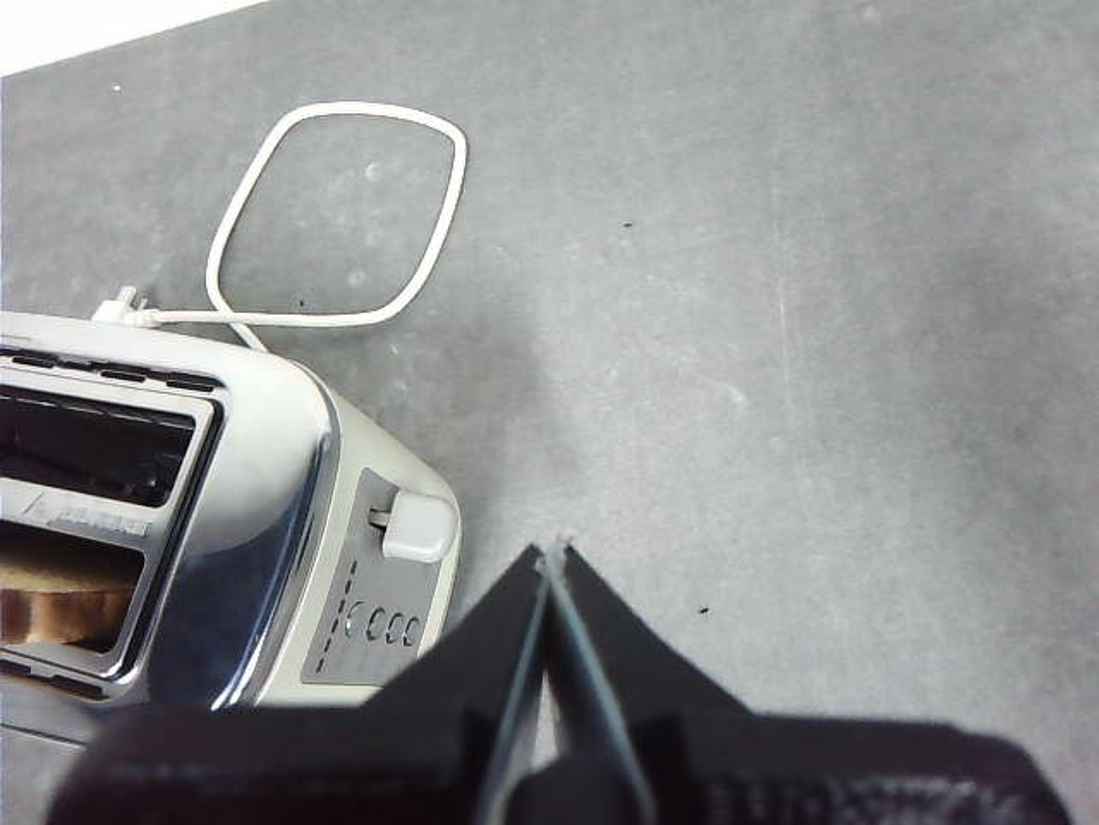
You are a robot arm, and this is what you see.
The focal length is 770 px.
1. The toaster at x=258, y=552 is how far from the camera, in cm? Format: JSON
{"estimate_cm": 28}
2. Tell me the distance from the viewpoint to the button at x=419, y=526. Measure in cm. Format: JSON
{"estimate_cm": 31}
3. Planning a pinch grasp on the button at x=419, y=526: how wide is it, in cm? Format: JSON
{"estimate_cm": 3}
